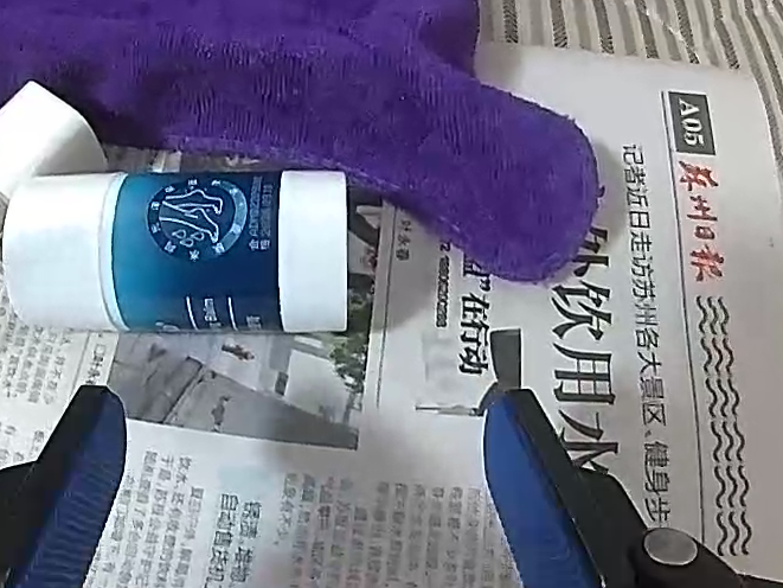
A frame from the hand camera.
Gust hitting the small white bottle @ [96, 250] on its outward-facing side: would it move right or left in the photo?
right

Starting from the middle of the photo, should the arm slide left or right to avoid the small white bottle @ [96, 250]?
right

